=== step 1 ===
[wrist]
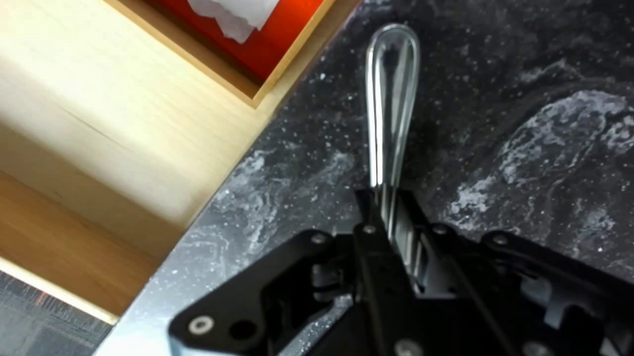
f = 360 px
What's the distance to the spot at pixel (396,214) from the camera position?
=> It's 170 millimeters away.
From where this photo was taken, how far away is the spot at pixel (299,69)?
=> Maybe 267 millimeters.
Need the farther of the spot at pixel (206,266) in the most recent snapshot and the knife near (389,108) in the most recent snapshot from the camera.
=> The spot at pixel (206,266) in the most recent snapshot is farther.
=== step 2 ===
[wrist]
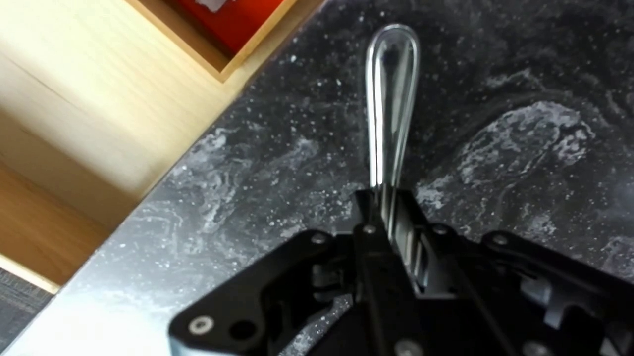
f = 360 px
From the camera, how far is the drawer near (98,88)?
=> Roughly 295 millimeters.
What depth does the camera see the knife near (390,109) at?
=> 157 millimeters.
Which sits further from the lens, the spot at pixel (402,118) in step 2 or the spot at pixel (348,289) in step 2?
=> The spot at pixel (402,118) in step 2 is the more distant one.
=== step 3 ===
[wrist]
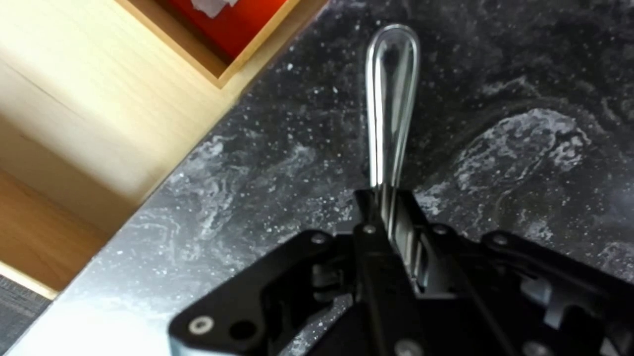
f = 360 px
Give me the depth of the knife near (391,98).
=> The depth is 157 millimeters.
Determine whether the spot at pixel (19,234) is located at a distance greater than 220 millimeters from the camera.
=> yep
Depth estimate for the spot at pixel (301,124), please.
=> 162 millimeters or so.
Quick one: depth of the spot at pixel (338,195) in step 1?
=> 177 millimeters.
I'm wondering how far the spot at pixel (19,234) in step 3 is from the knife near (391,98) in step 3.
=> The distance is about 308 millimeters.
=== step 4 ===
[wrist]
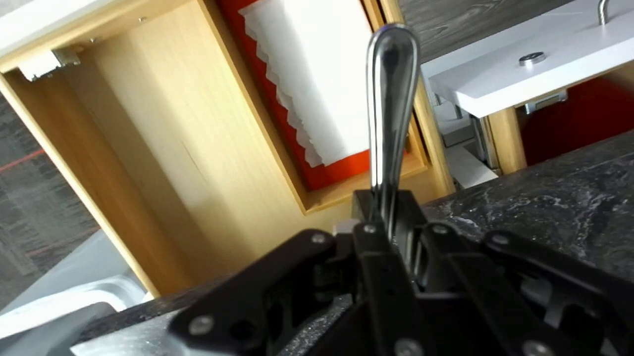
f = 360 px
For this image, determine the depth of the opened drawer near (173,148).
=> The opened drawer near (173,148) sits about 457 millimeters away.
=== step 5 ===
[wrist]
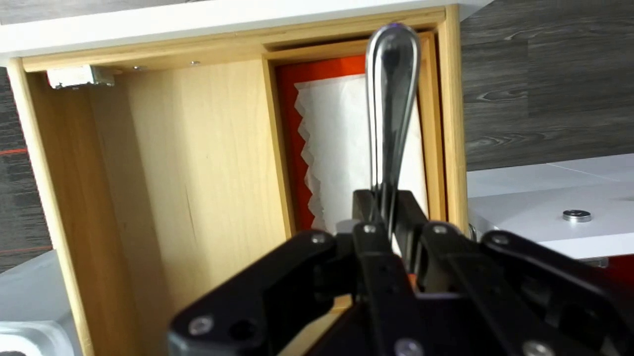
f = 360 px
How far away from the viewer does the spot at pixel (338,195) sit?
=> The depth is 390 millimeters.
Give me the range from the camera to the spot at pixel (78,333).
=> I'd say 352 millimeters.
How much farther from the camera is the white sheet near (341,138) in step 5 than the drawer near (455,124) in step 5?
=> 58 millimeters farther.
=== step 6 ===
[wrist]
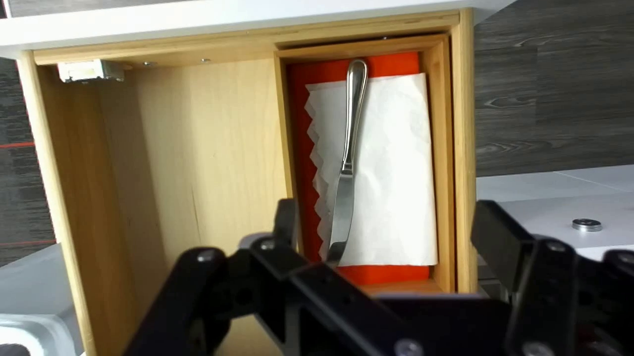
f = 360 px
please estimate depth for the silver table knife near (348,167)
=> It's about 377 millimeters away.
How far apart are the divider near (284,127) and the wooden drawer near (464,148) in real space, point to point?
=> It's about 162 millimeters.
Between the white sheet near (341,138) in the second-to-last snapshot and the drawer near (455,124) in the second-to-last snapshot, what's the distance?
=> Somewhere around 113 millimeters.
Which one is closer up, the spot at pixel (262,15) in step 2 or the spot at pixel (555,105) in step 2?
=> The spot at pixel (555,105) in step 2 is the nearer one.
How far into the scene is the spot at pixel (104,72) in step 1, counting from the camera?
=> The depth is 296 millimeters.
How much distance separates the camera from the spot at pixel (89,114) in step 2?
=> Somewhere near 303 millimeters.
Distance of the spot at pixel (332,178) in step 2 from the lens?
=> That's 176 millimeters.
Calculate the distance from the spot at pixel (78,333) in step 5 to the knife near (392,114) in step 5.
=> Straight line: 376 millimeters.
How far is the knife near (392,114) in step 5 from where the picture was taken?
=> Close to 150 millimeters.
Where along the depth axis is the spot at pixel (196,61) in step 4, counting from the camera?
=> The depth is 416 millimeters.
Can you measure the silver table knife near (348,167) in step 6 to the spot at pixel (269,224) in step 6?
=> I get 112 millimeters.
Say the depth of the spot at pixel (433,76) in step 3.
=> I'd estimate 158 millimeters.
